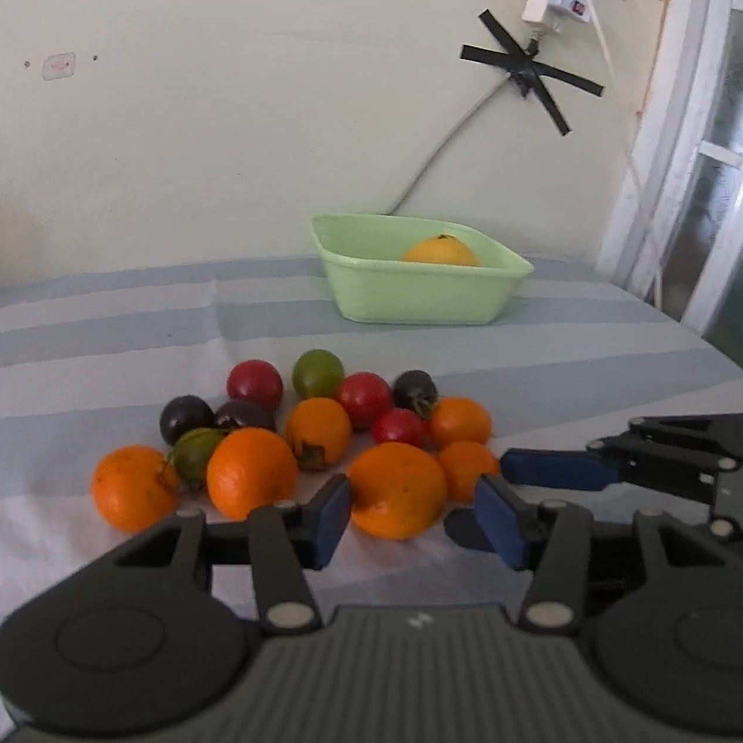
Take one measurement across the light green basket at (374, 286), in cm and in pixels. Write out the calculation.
True size ≈ 15.5 cm
Edge pixels: (324, 267), (529, 273)
Size in the image = √((529 - 324)² + (273 - 267)²) = 205 px
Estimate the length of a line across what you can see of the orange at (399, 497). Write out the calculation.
True size ≈ 3.9 cm
Edge pixels: (395, 441), (402, 539)
Size in the image = √((402 - 395)² + (539 - 441)²) = 98 px
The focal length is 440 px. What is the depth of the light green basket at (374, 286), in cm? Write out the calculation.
Depth = focal length · true size / size in the image = 440 · 15.5 / 205 = 33.3 cm
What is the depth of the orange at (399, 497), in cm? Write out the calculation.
Depth = focal length · true size / size in the image = 440 · 3.9 / 98 = 17.5 cm
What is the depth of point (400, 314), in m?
0.33
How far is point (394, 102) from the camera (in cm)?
39.5
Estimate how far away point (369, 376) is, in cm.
22.3
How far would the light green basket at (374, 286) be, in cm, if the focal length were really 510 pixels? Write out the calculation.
Depth = focal length · true size / size in the image = 510 · 15.5 / 205 = 38.6 cm
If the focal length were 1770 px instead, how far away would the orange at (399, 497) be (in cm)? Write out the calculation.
Depth = focal length · true size / size in the image = 1770 · 3.9 / 98 = 70.4 cm
